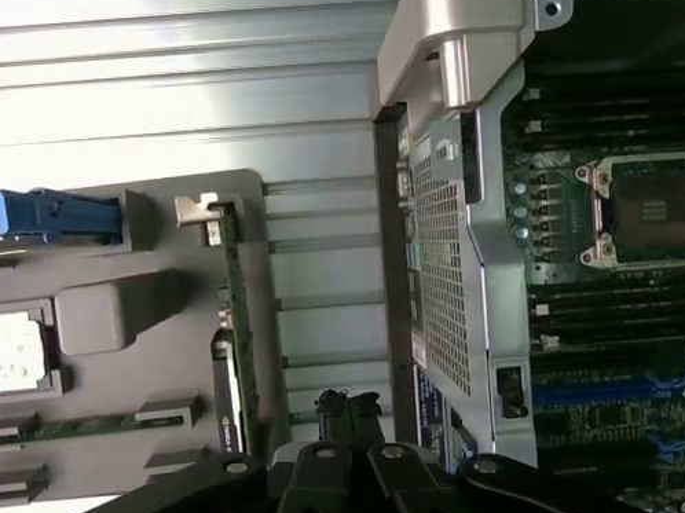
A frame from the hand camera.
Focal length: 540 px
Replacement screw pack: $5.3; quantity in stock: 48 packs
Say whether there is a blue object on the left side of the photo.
Yes, there is.

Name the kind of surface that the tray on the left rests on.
A ridged, silvery metallic surface

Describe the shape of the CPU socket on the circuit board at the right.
It is roughly rectangular, with a frame around it.

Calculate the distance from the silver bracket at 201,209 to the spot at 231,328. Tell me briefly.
Around 7.4 centimeters.

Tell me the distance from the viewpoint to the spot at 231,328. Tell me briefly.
28.7 centimeters or so.

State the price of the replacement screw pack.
$5.3

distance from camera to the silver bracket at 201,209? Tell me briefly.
Estimated at 24.3 centimeters.

